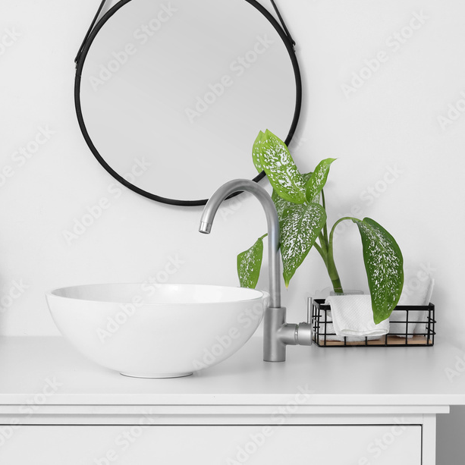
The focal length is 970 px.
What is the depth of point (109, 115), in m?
1.96
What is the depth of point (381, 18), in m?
1.99
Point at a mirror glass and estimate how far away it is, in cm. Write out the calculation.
Pixel: (184, 89)
Endpoints: (101, 163), (269, 14)
Apparent size = sqrt((269 - 101)^2 + (163 - 14)^2) = 225 px
Physical size ≈ 45.7 cm
Distance = focal length * physical size / apparent size = 970 * 45.7 / 225 = 197.0 cm
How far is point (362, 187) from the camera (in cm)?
198.8
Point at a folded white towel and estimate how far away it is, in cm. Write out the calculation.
Pixel: (355, 317)
Endpoints: (325, 301), (384, 334)
Apparent size = sqrt((384 - 325)^2 + (334 - 301)^2) = 68 px
Physical size ≈ 12.7 cm
Distance = focal length * physical size / apparent size = 970 * 12.7 / 68 = 181.2 cm
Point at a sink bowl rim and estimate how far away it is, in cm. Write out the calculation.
Pixel: (182, 303)
Endpoints: (45, 293), (268, 296)
Apparent size = sqrt((268 - 45)^2 + (296 - 293)^2) = 223 px
Physical size ≈ 40.0 cm
Distance = focal length * physical size / apparent size = 970 * 40.0 / 223 = 174.0 cm
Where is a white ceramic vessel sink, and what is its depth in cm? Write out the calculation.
Pixel: (156, 325)
Endpoints: (56, 324), (258, 325)
Apparent size = sqrt((258 - 56)^2 + (325 - 324)^2) = 202 px
Physical size ≈ 33.3 cm
Distance = focal length * physical size / apparent size = 970 * 33.3 / 202 = 159.9 cm
